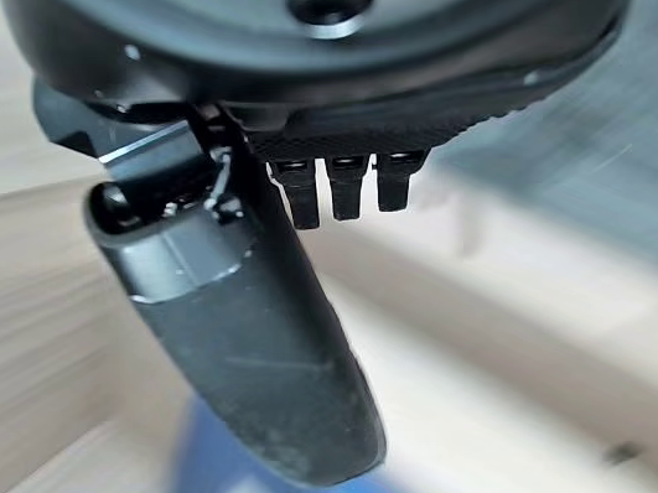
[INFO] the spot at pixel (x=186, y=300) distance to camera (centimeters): 6
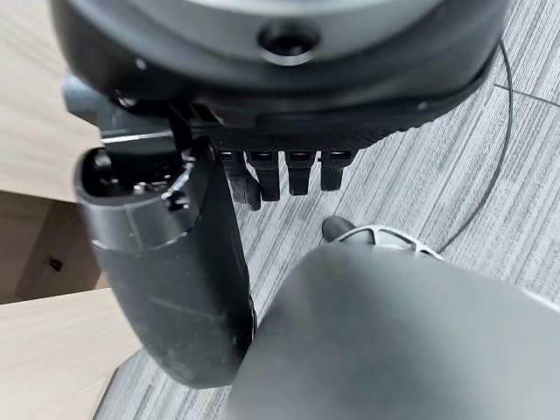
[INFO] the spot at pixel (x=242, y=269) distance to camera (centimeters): 8
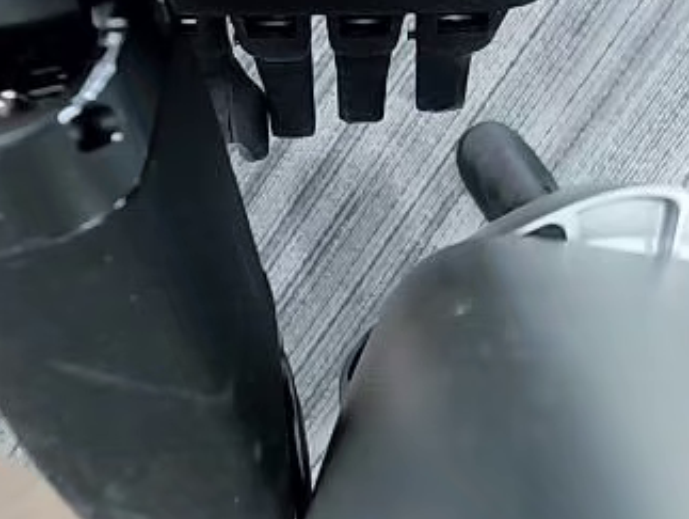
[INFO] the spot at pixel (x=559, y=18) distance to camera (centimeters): 50
